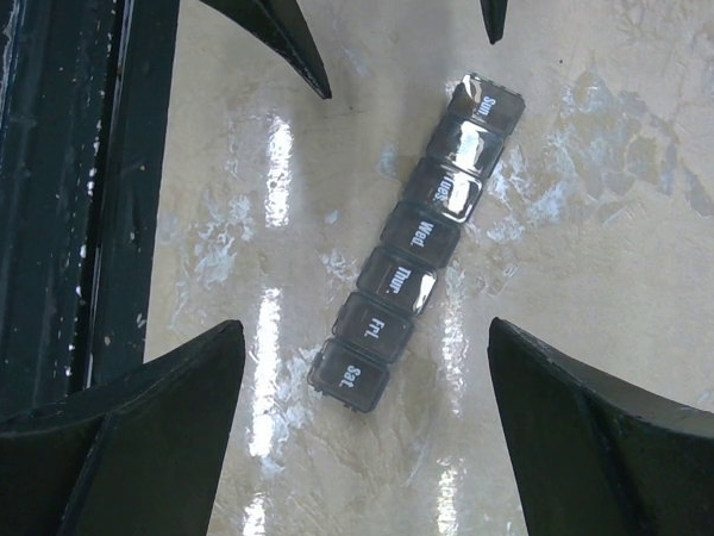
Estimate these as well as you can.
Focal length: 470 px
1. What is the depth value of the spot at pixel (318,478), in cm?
Somewhere near 26 cm.
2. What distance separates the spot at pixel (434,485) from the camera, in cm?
About 26 cm.
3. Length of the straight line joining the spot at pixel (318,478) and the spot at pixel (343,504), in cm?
About 2 cm apart.
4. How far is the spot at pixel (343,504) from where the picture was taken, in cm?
26 cm.
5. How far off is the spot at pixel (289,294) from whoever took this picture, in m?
It's about 0.28 m away.
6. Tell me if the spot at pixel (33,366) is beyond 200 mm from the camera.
Yes.
